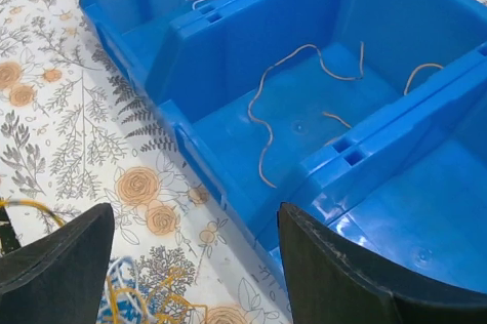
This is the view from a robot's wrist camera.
What is the projected distance from the fingertips to the blue bin at column 429, row 193 along the approach direction? Round it.
around 12 cm
Would you need to slide right to line up with the blue bin at column 429, row 193? Write 1 for yes and 0 for no.
1
